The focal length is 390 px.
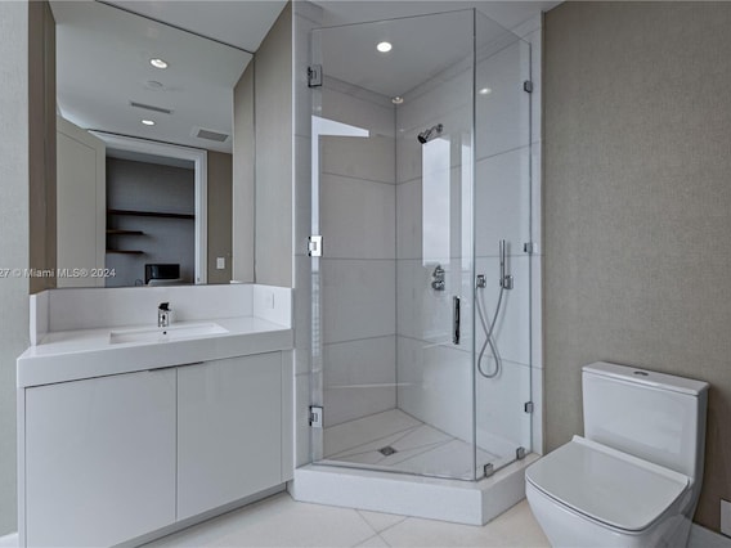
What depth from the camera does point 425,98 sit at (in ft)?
7.15

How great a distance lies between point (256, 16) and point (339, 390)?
2.05m

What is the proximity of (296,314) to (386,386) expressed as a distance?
2.42 feet

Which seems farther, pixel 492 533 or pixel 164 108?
pixel 164 108

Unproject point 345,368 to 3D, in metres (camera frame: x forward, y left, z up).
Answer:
(2.19, 0.11, -0.53)

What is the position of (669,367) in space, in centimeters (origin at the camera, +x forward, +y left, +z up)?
(165, -129, -39)

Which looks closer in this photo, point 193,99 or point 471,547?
point 471,547

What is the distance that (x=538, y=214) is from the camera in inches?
83.8

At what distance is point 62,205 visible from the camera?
1.82m

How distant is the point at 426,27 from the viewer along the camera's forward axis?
1.99 metres

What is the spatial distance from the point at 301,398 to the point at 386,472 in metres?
0.55

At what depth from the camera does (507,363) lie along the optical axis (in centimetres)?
218

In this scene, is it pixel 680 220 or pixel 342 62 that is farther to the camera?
pixel 342 62

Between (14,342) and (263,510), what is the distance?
1.27 metres

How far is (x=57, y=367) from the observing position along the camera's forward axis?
53.8 inches

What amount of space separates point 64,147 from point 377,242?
5.27ft

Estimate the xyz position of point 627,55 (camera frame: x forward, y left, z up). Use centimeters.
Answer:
(176, -118, 98)

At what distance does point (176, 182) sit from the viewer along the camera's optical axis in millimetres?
2147

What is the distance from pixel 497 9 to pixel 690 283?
1639mm

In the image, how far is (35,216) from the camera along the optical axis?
1.59 m

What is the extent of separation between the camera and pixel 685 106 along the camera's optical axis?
1589mm
